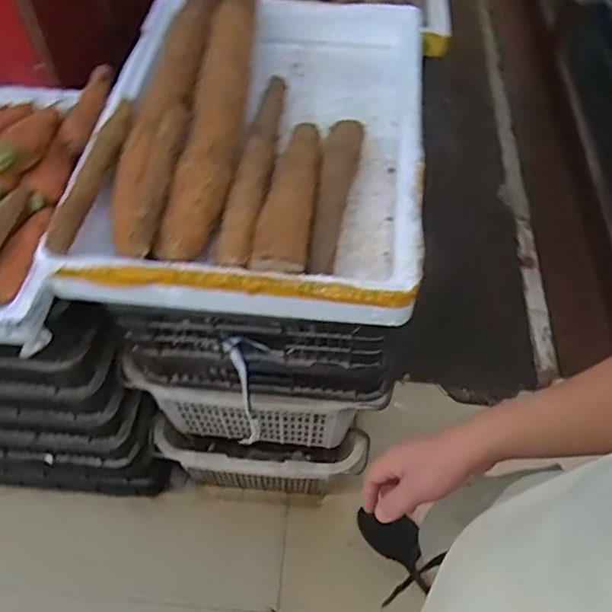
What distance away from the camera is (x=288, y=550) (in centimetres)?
128.3

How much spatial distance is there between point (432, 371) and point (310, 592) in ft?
2.02

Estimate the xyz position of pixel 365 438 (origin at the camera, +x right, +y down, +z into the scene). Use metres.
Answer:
(0.121, 0.268, 1.172)

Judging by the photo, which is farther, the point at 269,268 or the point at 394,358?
the point at 394,358

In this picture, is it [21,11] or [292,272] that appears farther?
[21,11]

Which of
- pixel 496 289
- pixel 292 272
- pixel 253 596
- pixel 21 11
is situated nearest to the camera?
pixel 292 272

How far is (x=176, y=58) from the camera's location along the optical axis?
824 mm

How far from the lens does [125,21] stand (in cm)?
111.2

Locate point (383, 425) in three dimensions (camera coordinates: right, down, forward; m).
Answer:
(0.168, 0.260, 1.265)

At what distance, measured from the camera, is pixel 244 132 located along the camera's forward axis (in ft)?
2.62

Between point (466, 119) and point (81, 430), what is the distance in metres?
1.64

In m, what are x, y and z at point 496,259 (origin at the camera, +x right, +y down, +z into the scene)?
(0.566, -0.139, 1.722)

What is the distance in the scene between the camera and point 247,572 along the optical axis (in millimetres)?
1274

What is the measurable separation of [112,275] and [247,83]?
1.148 ft

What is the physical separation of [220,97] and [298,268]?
28.9 cm

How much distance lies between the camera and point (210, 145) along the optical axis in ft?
2.44

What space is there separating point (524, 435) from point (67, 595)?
3.671ft

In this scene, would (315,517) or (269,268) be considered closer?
(269,268)

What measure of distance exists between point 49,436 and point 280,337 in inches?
20.25

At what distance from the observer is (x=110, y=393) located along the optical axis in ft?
3.03

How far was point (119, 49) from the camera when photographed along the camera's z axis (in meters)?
1.08

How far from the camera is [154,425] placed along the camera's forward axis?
3.783 ft

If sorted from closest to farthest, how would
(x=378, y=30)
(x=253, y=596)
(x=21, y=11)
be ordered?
(x=21, y=11) → (x=378, y=30) → (x=253, y=596)
